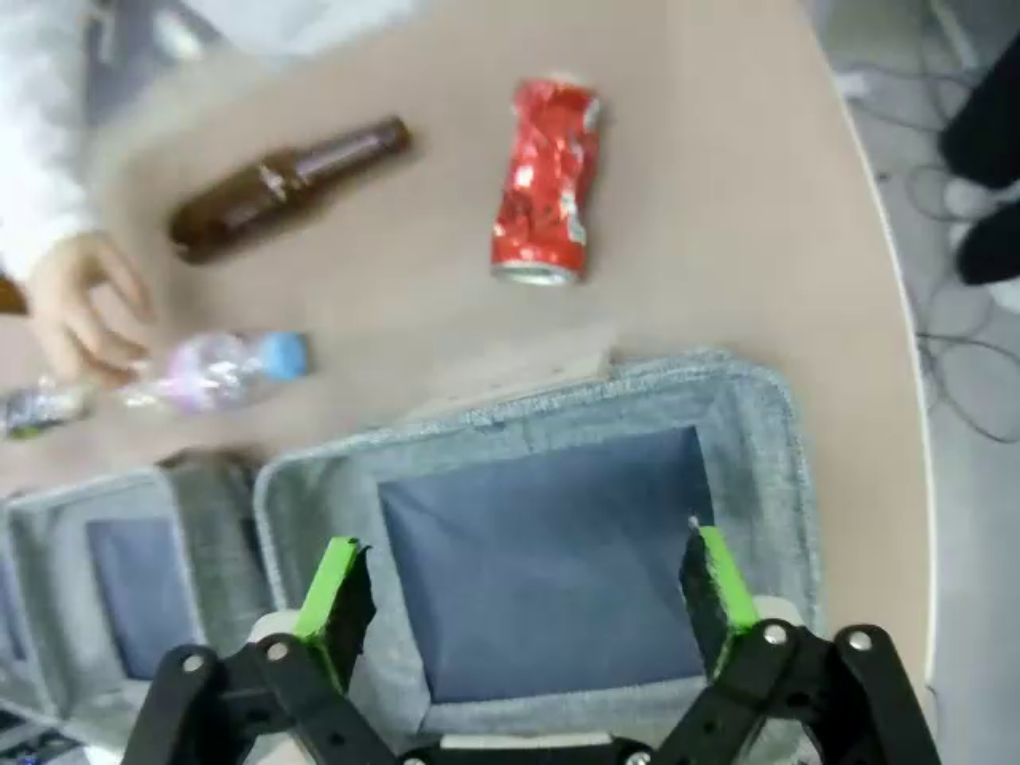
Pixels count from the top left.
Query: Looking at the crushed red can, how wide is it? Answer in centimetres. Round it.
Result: 5 centimetres.
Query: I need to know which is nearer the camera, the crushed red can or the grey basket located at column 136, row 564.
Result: The crushed red can.
